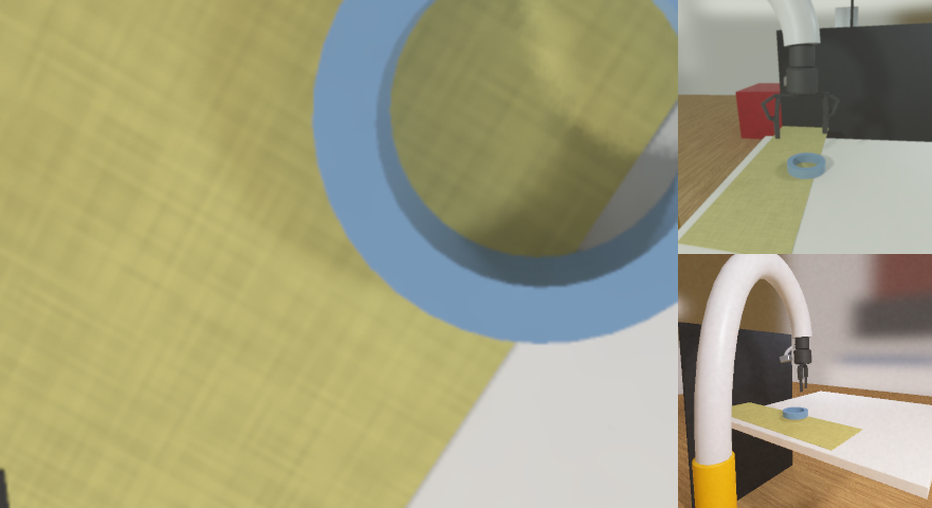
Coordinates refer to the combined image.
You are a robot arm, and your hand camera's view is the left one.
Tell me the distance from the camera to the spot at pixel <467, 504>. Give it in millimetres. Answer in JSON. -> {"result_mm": 254}
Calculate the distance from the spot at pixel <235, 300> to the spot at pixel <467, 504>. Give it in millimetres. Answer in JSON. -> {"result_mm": 89}
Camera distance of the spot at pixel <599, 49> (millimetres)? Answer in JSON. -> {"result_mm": 208}
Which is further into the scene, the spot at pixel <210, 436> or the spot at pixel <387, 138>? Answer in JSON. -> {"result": "spot at pixel <210, 436>"}
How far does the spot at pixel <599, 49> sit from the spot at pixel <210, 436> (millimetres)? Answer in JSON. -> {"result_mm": 152}
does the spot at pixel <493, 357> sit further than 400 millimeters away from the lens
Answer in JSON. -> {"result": false}
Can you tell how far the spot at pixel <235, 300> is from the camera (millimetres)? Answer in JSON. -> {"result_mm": 246}
